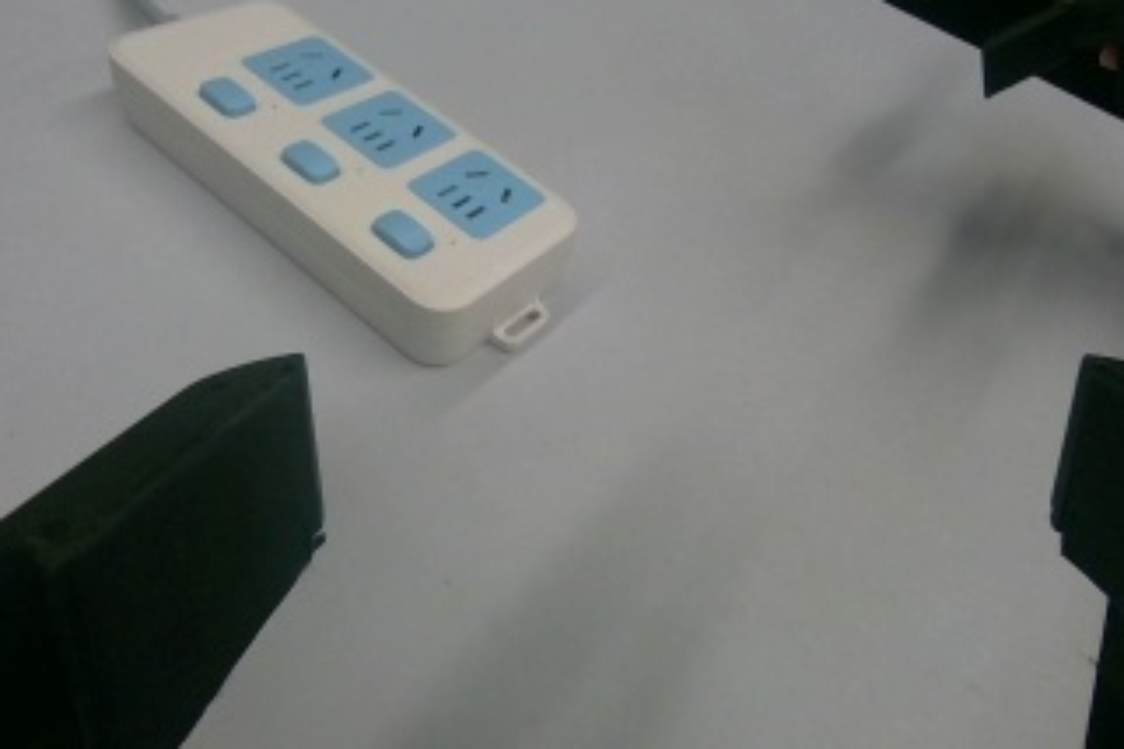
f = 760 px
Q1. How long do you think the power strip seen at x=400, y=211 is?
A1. 17.4 centimetres

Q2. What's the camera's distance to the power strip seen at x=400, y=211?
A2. 23.7 centimetres

